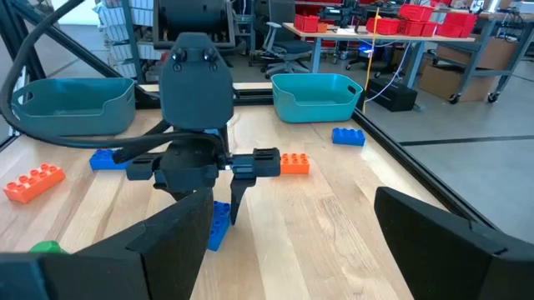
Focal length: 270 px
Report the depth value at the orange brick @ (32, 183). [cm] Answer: 37.1 centimetres
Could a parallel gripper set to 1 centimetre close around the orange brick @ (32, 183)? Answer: no
